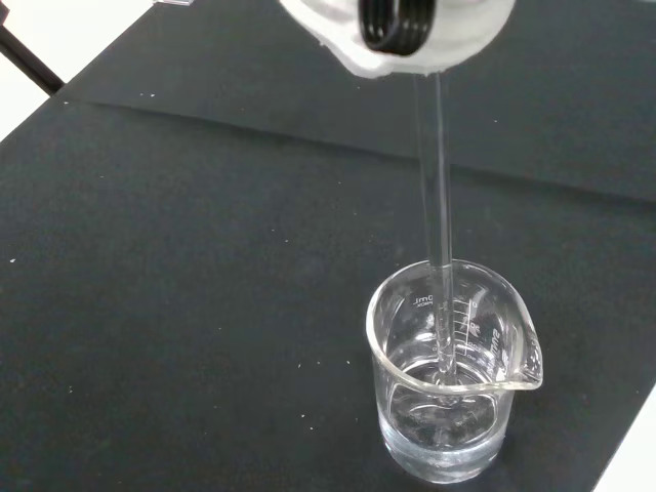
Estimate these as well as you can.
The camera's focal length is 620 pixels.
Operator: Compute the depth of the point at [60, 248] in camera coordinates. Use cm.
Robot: 44.9
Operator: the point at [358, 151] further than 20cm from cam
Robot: Yes
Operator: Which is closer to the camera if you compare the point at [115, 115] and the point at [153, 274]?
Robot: point at [153, 274]
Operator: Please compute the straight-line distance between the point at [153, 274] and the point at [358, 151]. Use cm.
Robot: 18.2
